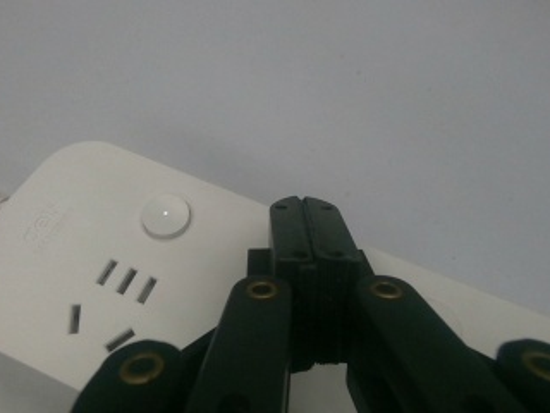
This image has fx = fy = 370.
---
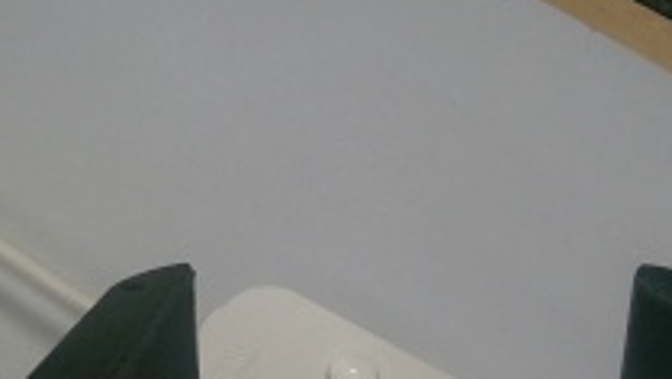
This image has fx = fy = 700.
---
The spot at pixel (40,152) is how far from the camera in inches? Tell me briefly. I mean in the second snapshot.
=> 11.6 in.
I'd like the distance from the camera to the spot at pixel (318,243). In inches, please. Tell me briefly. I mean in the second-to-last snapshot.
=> Approximately 3.1 in.
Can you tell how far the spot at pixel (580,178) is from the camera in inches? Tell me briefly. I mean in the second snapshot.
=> Somewhere near 12.7 in.
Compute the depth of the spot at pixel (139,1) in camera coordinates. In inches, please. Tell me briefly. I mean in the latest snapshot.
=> It's 15.2 in away.
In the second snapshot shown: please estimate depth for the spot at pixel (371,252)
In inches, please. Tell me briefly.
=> About 10.9 in.
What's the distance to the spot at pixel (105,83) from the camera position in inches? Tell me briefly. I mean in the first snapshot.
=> 6.8 in from the camera.
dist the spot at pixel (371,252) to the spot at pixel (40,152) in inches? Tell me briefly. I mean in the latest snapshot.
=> It's about 5.7 in.
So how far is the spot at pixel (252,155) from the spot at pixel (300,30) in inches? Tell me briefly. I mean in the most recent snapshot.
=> Somewhere around 4.1 in.
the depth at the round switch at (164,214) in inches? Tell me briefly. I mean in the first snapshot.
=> Roughly 4.3 in from the viewpoint.
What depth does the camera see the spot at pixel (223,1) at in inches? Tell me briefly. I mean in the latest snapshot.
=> Approximately 15.6 in.
